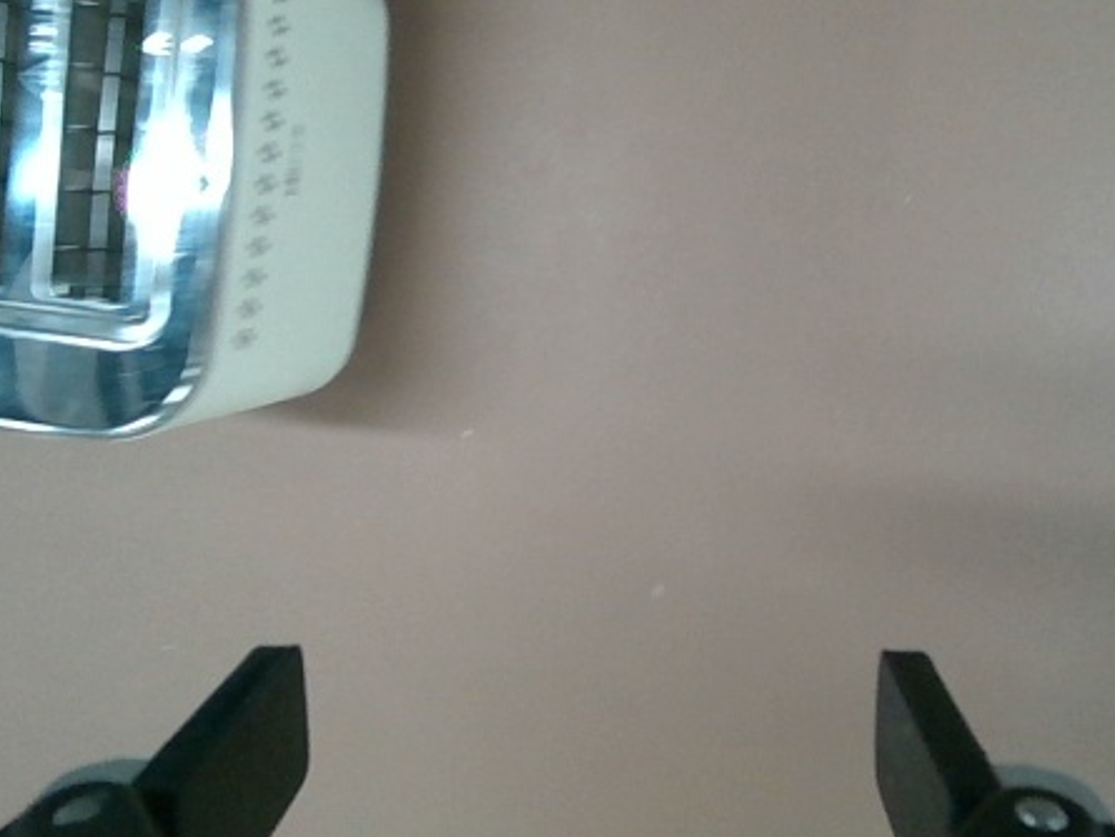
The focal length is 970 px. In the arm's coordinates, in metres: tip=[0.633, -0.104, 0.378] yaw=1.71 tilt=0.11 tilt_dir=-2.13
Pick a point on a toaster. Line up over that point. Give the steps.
Toaster: at (129, 61)
Where the gripper would land: (694, 442)
Gap right in the image ≈ -0.230 m
Gap up in the image ≈ 0.183 m
Image right, in the arm's axes = (cos(yaw), sin(yaw)) = (cos(1.71), sin(1.71)) = (-0.139, 0.990)
Image up, in the arm's axes = (-sin(yaw), cos(yaw)) = (-0.990, -0.139)
Move = gap right × image right + gap up × image up = -0.230 × (-0.139, 0.990) + 0.183 × (-0.990, -0.139) = (-0.149, -0.253) m
New position = tip + move = (0.633, -0.104) + (-0.149, -0.253) = (0.484, -0.357) m
Length of the move = √((-0.149)² + (-0.253)²) = 0.294 m
Already lined up (within 0.02 m)? 0.294 ≥ 0.02, so no
